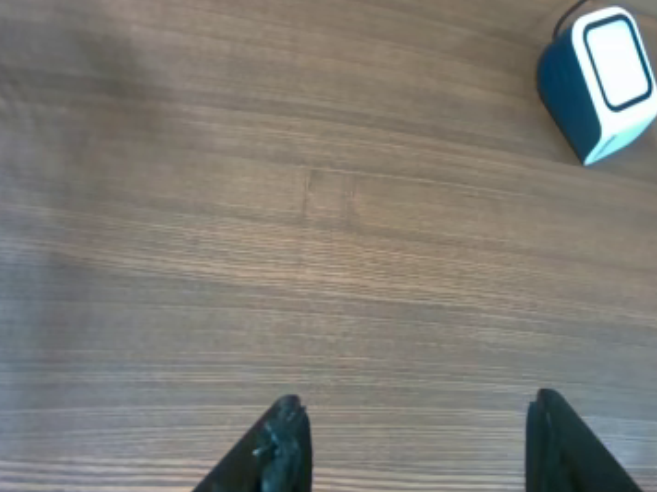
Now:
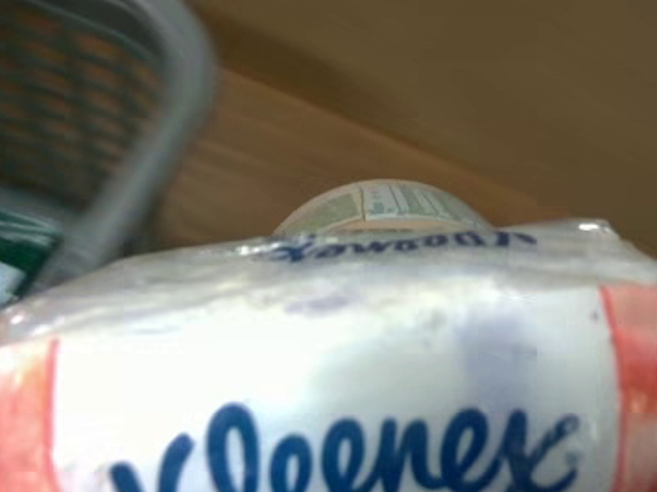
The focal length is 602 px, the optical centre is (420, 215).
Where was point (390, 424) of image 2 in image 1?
moved
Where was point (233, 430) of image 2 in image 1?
moved
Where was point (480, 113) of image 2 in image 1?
out of view
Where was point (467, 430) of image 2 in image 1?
moved
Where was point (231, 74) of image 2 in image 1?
out of view
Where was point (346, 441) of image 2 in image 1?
moved
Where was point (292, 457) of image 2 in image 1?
moved
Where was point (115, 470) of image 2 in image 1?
out of view
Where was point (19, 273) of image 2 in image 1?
out of view
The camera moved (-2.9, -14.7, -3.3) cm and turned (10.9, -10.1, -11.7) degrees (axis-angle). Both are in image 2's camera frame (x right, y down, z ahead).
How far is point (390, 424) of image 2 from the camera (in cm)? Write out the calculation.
Same point in image 1: it moved, so can't triangulate
Depth ≈ 4.7 cm
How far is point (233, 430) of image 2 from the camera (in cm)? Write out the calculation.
Same point in image 1: it moved, so can't triangulate
Depth ≈ 4.6 cm
